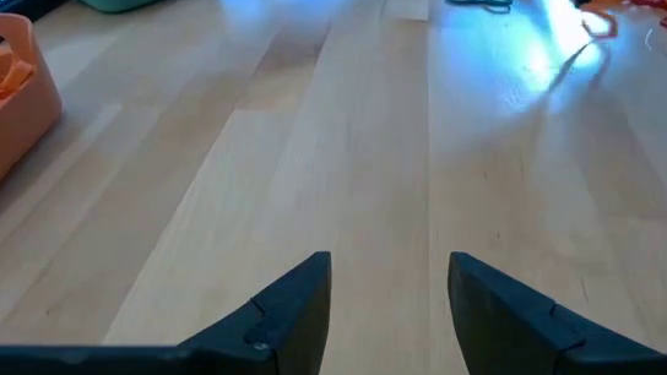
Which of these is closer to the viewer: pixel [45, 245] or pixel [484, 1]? pixel [45, 245]
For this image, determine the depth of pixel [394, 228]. 20.5 cm
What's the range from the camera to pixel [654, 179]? 22.2 cm
